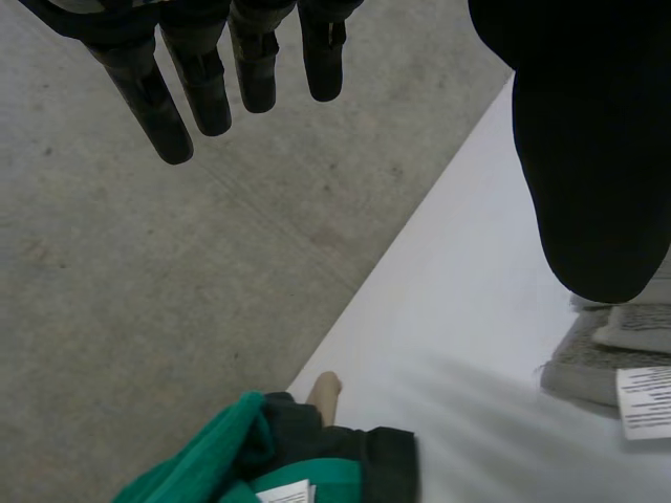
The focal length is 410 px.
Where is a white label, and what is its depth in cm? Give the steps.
Position in the image: (644, 388)
Opposite edges: (643, 367), (647, 438)
Apparent size = √((647 − 643)² + (438 − 367)²) = 71 px
Real size ≈ 3.7 cm
Depth = focal length × real size / apparent size = 410 × 3.7 / 71 = 21.4 cm
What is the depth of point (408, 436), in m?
0.338
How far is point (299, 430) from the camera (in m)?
0.372
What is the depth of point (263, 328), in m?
0.658
